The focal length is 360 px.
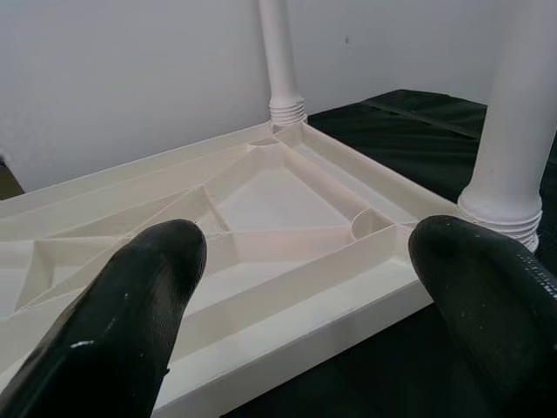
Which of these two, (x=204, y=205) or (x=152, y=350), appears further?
(x=204, y=205)

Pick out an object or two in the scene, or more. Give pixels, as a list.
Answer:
- upturned table (260, 226)

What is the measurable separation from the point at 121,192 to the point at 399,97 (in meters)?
0.43

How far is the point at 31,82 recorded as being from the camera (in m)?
0.37

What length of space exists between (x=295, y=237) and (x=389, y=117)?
32.0 centimetres

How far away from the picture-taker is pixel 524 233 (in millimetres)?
208

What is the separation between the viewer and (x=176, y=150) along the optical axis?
0.39 metres

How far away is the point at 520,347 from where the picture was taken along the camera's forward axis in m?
0.06

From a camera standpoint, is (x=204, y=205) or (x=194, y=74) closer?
(x=204, y=205)

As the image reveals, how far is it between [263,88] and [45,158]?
0.941 feet

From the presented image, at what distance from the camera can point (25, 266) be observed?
276mm

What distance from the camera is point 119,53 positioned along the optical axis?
400 mm

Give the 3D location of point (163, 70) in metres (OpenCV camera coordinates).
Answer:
(-0.146, -0.169, 0.430)

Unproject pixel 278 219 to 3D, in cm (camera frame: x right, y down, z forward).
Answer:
(-0.3, 0.9, 29.5)

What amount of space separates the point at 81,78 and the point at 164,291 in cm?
40.6

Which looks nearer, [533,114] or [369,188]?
[533,114]

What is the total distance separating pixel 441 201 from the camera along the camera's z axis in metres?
0.24

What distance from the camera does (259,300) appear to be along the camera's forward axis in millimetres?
193
